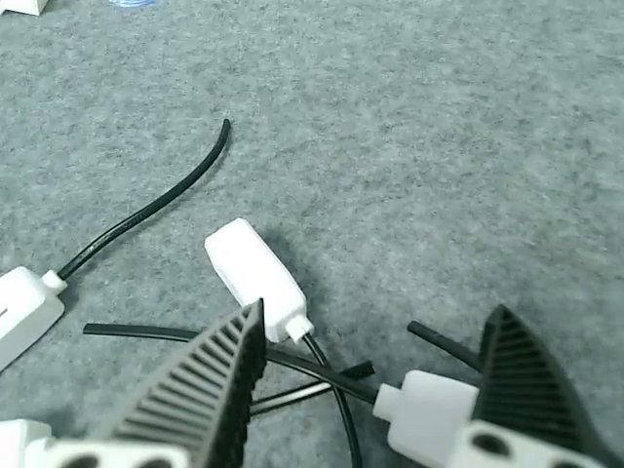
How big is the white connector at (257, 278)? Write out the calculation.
Physical size ≈ 5.9 cm
Opposite edges: (221, 228), (301, 338)
Apparent size = √((301 − 221)² + (338 − 228)²) = 136 px
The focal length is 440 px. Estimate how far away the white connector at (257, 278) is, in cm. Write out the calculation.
Depth = focal length × physical size / apparent size = 440 × 5.9 / 136 = 19.1 cm
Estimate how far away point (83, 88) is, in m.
0.311
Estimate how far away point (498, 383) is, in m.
0.091
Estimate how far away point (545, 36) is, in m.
0.269
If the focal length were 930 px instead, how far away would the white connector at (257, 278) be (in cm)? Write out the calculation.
Depth = focal length × physical size / apparent size = 930 × 5.9 / 136 = 40.3 cm
